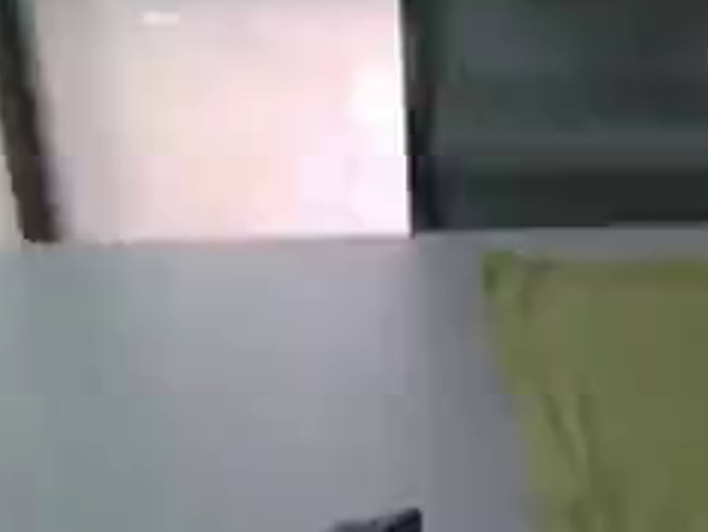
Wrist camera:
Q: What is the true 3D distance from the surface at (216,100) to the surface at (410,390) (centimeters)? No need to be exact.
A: I get 143 centimeters.
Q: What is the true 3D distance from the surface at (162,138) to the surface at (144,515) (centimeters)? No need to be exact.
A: I get 153 centimeters.
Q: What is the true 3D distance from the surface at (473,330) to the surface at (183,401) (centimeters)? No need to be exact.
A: I get 15 centimeters.
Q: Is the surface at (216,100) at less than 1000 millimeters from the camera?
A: nope
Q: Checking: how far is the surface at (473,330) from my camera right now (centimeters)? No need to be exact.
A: About 51 centimeters.
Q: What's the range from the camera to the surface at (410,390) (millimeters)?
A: Maybe 450 millimeters.
